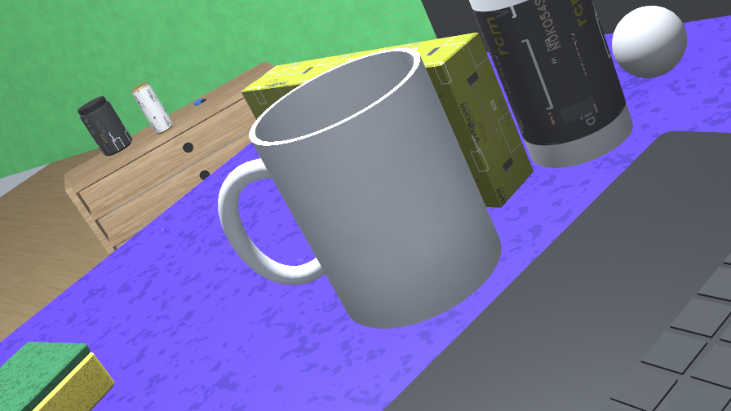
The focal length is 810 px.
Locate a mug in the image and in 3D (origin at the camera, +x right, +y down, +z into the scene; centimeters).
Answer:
(370, 192), at (0.2, -0.6, 35.0)

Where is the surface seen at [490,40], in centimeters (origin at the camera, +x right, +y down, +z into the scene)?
(6.6, -8.8, 42.8)

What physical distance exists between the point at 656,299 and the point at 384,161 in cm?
12.3

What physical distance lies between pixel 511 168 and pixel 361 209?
12.3 centimetres

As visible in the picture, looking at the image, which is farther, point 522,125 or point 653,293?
point 522,125

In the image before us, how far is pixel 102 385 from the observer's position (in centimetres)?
44.9

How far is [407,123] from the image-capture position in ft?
1.139

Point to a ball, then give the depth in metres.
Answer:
[649, 41], 0.466 metres

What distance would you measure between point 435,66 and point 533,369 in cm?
16.9

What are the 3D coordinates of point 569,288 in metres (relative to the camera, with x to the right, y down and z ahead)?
(0.085, 0.034, 0.333)

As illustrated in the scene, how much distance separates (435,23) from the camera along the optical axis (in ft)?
2.996

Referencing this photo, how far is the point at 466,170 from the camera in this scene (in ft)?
1.258

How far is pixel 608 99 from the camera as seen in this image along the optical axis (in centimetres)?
43.1

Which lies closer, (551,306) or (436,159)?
(551,306)

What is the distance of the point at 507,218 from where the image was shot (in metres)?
0.426

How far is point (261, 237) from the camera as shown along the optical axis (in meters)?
0.544

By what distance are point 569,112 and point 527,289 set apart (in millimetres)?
124

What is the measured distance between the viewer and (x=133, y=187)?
6.994ft

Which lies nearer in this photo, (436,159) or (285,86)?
(436,159)
